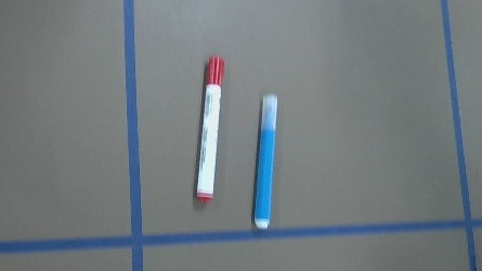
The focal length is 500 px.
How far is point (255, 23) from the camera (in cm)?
54.9
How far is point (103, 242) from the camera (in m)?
0.458
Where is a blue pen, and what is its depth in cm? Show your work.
Pixel: (269, 118)
Edges: (261, 229), (270, 95)
Size in pixels = √((270 − 261)² + (229 − 95)²) = 134 px
Real size ≈ 14.0 cm
Distance from the camera = focal length × real size ÷ size in pixels = 500 × 14.0 ÷ 134 = 52.2 cm
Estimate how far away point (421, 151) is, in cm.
59.1
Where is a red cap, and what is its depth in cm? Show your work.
Pixel: (216, 66)
Edges: (215, 83), (217, 55)
Size in pixels = √((217 − 215)² + (83 − 55)²) = 28 px
Real size ≈ 3.0 cm
Distance from the camera = focal length × real size ÷ size in pixels = 500 × 3.0 ÷ 28 = 53.6 cm
